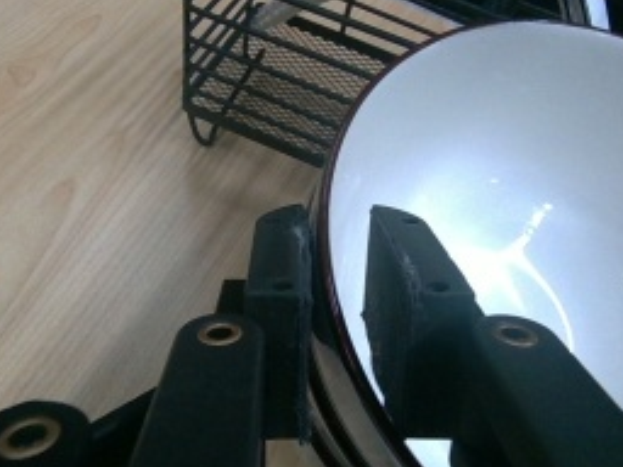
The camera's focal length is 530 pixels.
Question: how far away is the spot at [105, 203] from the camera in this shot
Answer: ~217 millimeters

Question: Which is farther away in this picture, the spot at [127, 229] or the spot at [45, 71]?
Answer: the spot at [45, 71]

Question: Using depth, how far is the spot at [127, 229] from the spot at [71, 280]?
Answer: ~30 millimeters

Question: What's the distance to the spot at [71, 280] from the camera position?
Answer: ~196 millimeters

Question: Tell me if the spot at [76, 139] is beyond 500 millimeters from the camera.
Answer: nope

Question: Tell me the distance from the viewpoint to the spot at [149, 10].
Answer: ~287 millimeters

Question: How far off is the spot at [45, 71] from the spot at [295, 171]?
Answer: ~131 millimeters

